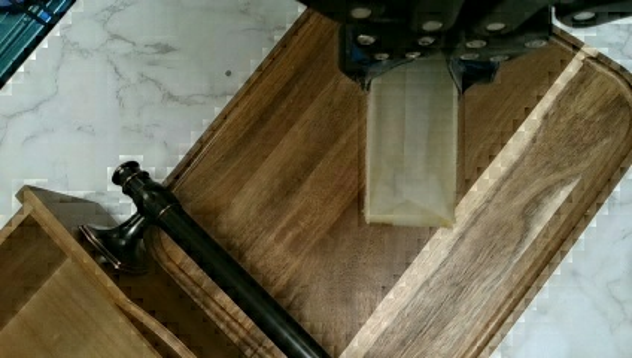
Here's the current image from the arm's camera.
Query: distance camera point [112, 55]
Use inches.
Result: 19.3 inches
Query: What is the distance between the camera and point [514, 123]? Use inches.
Result: 15.8 inches
Query: For this photo, is point [139, 136] or point [325, 334] closer to the camera?
Result: Point [325, 334]
Query: If I drew a straight line from point [506, 267] to point [139, 136], how long would it be? Use inches.
Result: 14.5 inches
Query: i need the depth for point [506, 267]
Use inches.
Result: 15.4 inches
Query: Estimate how far from the lens point [108, 263] is. Use inches.
Result: 13.5 inches
Query: So is point [486, 249] further from the camera than 36 inches, would you say?
Result: No
